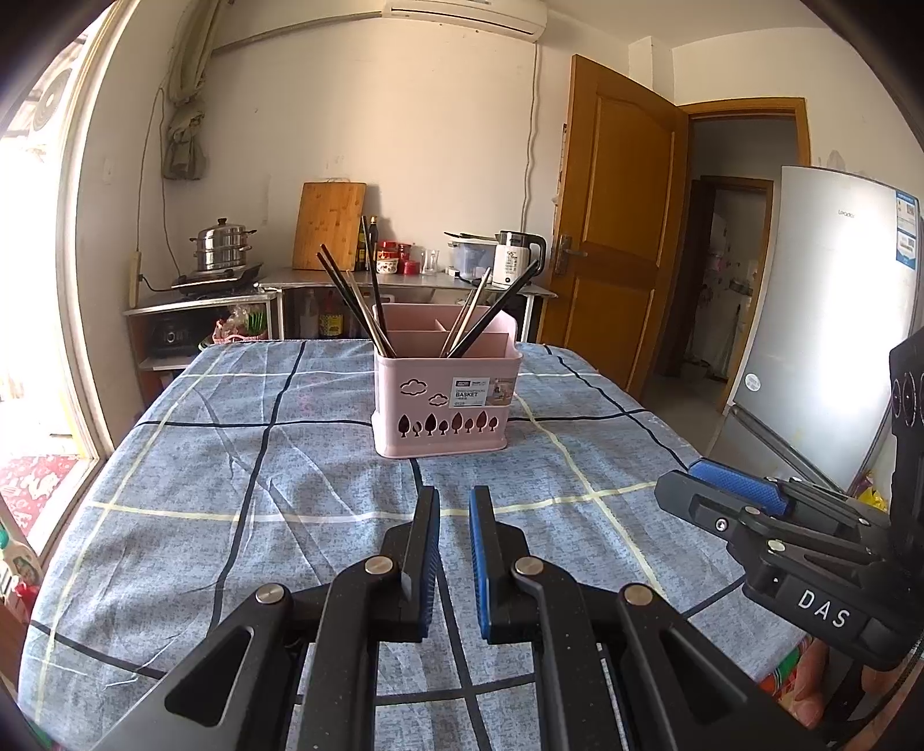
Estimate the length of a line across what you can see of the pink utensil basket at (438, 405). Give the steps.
Physical size ≈ 14.4 cm
Edges: (374, 379), (515, 386)
Size in the image = √((515 - 374)² + (386 - 379)²) = 141 px
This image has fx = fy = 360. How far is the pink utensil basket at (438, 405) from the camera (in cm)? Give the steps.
Distance from the camera = focal length × physical size / size in the image = 360 × 14.4 / 141 = 36.8 cm
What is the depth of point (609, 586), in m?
0.236
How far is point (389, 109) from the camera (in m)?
1.251
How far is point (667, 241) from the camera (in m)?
1.504
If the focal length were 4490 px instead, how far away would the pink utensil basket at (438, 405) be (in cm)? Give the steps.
Distance from the camera = focal length × physical size / size in the image = 4490 × 14.4 / 141 = 458.6 cm
